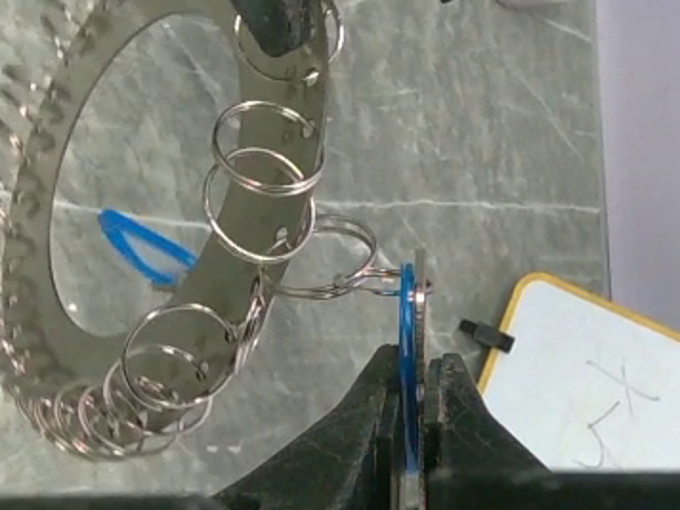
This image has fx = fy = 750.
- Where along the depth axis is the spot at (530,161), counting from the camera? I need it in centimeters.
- Roughly 58.9 cm.
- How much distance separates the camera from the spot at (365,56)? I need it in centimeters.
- Roughly 47.7 cm.
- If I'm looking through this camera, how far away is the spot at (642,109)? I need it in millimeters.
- Roughly 632 mm.
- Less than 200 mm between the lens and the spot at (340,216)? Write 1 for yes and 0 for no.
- 0
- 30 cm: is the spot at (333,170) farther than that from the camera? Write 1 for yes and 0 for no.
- 1
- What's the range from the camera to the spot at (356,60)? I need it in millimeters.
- Roughly 474 mm.
